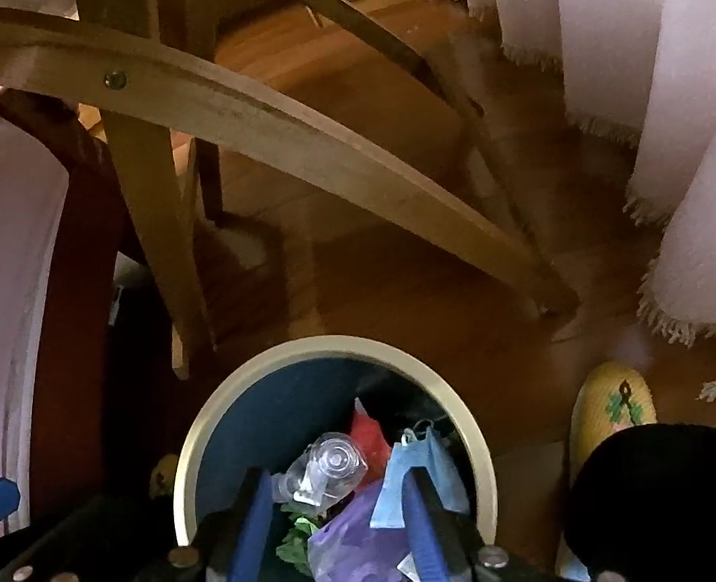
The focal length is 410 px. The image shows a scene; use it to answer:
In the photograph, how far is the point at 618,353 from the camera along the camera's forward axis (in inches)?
17.28

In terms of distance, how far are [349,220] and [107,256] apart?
15.57 inches

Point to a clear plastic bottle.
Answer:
[329,466]

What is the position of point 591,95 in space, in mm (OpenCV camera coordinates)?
(336, -302, 485)

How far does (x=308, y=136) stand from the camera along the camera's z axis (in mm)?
208

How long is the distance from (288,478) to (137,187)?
27.7 centimetres

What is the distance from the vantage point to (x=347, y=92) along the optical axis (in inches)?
32.94

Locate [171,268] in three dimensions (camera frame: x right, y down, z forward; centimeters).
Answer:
(-15.5, -2.3, 32.1)

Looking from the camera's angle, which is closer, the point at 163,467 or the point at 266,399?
the point at 266,399

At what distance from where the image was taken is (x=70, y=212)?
0.500 m

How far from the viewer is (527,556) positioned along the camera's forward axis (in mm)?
372

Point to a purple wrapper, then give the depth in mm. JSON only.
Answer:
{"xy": [354, 554], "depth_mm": 280}

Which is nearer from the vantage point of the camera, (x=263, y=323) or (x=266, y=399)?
(x=266, y=399)

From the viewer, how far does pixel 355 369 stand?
12.38 inches

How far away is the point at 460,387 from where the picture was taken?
0.490 metres

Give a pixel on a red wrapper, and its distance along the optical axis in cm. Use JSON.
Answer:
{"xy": [368, 429], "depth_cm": 34.3}

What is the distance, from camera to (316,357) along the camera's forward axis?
0.294 meters

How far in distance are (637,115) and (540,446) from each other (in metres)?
0.474

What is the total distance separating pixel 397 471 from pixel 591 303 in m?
0.357

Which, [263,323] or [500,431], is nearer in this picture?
[500,431]

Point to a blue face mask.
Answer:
(395, 476)
